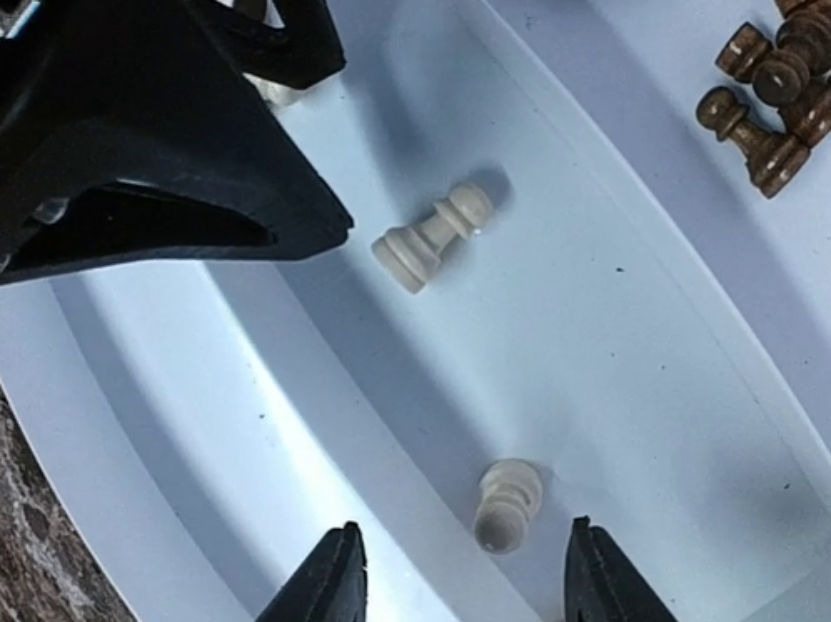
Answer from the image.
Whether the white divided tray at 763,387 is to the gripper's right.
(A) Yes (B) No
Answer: (A)
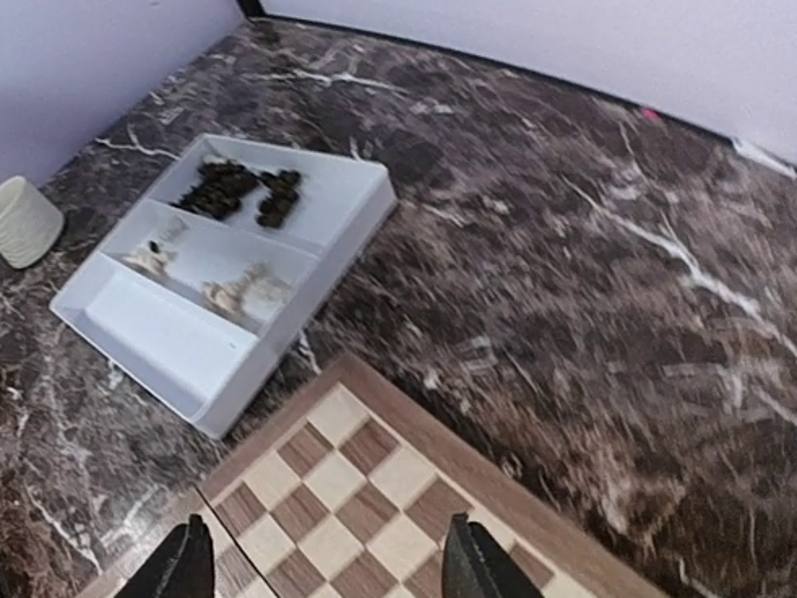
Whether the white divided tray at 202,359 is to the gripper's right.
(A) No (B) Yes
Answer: (A)
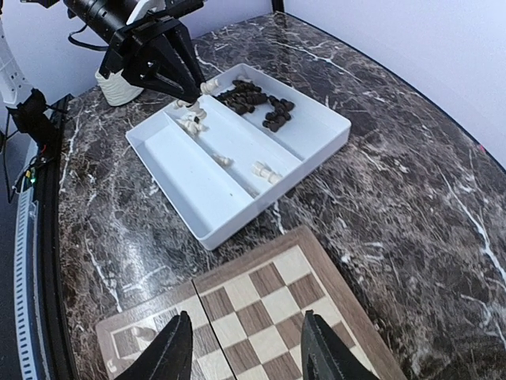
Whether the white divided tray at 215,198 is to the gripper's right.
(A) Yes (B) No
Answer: (B)
